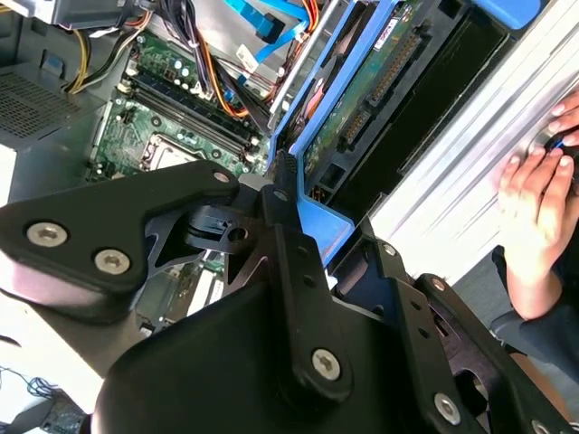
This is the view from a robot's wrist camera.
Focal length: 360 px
Q: How far back from the lens is the point at [479, 407]?
A: about 9.5 centimetres
Q: I'd like to know how much farther the point at [299, 14] is than the point at [291, 302] from where the camera is.
A: about 19.8 centimetres
Q: Need depth of the point at [492, 348] from the camera.
A: about 10.1 centimetres
Q: Check which of the point at [91, 168] and the point at [414, 336] is farther from the camera.
A: the point at [91, 168]
Q: How far is the point at [467, 290] from where the picture was taken?
A: about 158.6 centimetres
Q: how far between the point at [492, 348] and the point at [291, 302]
A: about 6.6 centimetres
